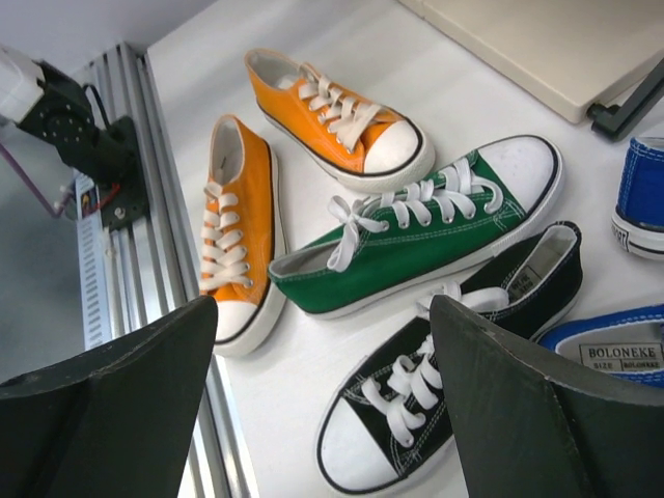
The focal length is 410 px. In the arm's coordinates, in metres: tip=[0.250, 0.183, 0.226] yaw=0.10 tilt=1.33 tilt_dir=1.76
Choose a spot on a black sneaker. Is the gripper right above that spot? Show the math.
Black sneaker: at (386, 430)
Where the gripper would land: (398, 373)
Offset right in the picture ≈ -0.013 m
Offset up in the picture ≈ -0.036 m
Picture right, in the arm's axes = (cos(yaw), sin(yaw)) = (cos(0.10), sin(0.10)) = (0.995, 0.100)
Picture up, in the arm's axes = (-sin(yaw), cos(yaw)) = (-0.100, 0.995)
Move = offset right · picture right + offset up · picture up = -0.013 · (0.995, 0.100) + (-0.036) · (-0.100, 0.995) = (-0.009, -0.037) m
Goal = tip + move = (0.250, 0.183) + (-0.009, -0.037) = (0.241, 0.146) m
Distance to move = √((-0.009)² + (-0.037)²) = 0.038 m
Lined up (within 0.02 m)? 0.038 ≥ 0.02, so no
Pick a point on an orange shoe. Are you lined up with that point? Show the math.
Orange shoe: at (365, 144)
Where the gripper would land: (398, 373)
Offset right in the picture ≈ -0.017 m
Offset up in the picture ≈ 0.214 m
Picture right, in the arm's axes = (cos(yaw), sin(yaw)) = (cos(0.10), sin(0.10)) = (0.995, 0.100)
Picture up, in the arm's axes = (-sin(yaw), cos(yaw)) = (-0.100, 0.995)
Move = offset right · picture right + offset up · picture up = -0.017 · (0.995, 0.100) + 0.214 · (-0.100, 0.995) = (-0.038, 0.211) m
Goal = tip + move = (0.250, 0.183) + (-0.038, 0.211) = (0.212, 0.394) m
Distance to move = √((-0.038)² + 0.211²) = 0.214 m
Lined up (within 0.02 m)? 0.214 ≥ 0.02, so no
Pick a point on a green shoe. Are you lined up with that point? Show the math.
Green shoe: at (452, 220)
Where the gripper would land: (398, 373)
Offset right in the picture ≈ 0.051 m
Offset up in the picture ≈ 0.117 m
Picture right, in the arm's axes = (cos(yaw), sin(yaw)) = (cos(0.10), sin(0.10)) = (0.995, 0.100)
Picture up, in the arm's axes = (-sin(yaw), cos(yaw)) = (-0.100, 0.995)
Move = offset right · picture right + offset up · picture up = 0.051 · (0.995, 0.100) + 0.117 · (-0.100, 0.995) = (0.039, 0.122) m
Goal = tip + move = (0.250, 0.183) + (0.039, 0.122) = (0.289, 0.305) m
Distance to move = √(0.039² + 0.122²) = 0.128 m
Lined up (within 0.02 m)? 0.128 ≥ 0.02, so no
